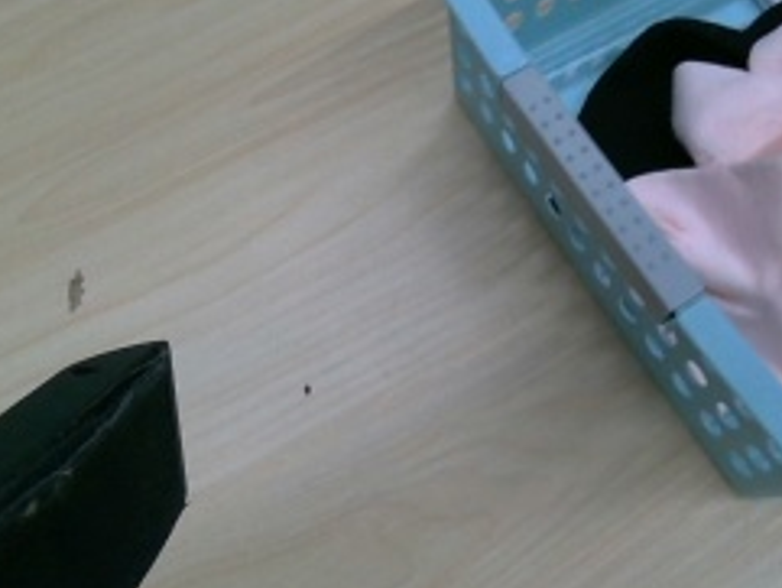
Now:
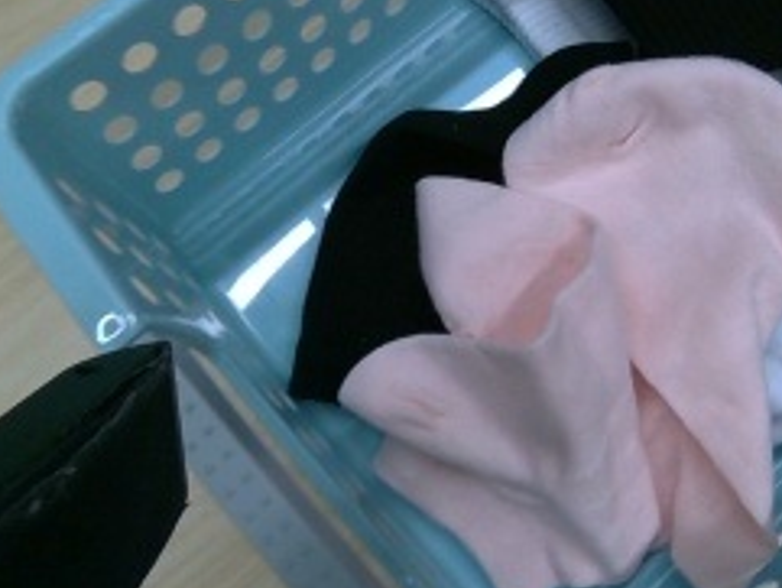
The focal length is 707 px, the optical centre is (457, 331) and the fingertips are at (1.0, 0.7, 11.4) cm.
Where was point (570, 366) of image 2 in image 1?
out of view
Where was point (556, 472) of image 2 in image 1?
[780, 278]
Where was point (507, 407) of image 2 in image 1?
[743, 224]
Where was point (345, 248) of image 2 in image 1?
[600, 120]
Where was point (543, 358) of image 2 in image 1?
out of view
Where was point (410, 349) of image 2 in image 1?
[661, 181]
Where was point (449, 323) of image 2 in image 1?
[701, 158]
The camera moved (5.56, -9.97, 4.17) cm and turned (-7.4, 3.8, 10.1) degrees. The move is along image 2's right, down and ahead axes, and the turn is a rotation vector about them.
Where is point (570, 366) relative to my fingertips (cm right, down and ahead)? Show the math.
In image 1: out of view, so can't triangulate
Depth by eye ≈ 17.5 cm
Right of the camera = (x - centre x) * depth / focal length = (570 - 457) * 17.5 / 707 = 2.8 cm
Down from the camera = (y - centre y) * depth / focal length = (366 - 331) * 17.5 / 707 = 0.9 cm
From the fingertips = (right, down, depth) - fingertips = (2.8, 0.9, 17.5) - (1.0, 0.7, 11.4) = (1.8, 0.2, 6.1) cm
Would closing now pinch that exact spot? no
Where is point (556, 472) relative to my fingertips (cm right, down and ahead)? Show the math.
In image 1: (780, 278)
Lens distortion: small
Corrected for the turn = (780, 278) rotated by (7.4, -3.8, -10.1) degrees = (710, 136)
Parallax in y = 136 - 472 = -336 px
Pixels from centre = 136 - 331 = -195 px
Depth = (focal length * move down - pixels from centre * move ahead) / parallax = (707 * (-9.97) - (-195) * 4.17) / (-336) = (-7048.79 - (-813.15)) / (-336) = -6235.64 / (-336) = 18.6 cm
Right of the camera = (x - centre x) * depth / focal length = (556 - 457) * 18.6 / 707 = 2.6 cm
Down from the camera = (y - centre y) * depth / focal length = (472 - 331) * 18.6 / 707 = 3.7 cm
From the fingertips = (right, down, depth) - fingertips = (2.6, 3.7, 18.6) - (1.0, 0.7, 11.4) = (1.6, 3.0, 7.2) cm
Would closing now pinch that exact spot? no
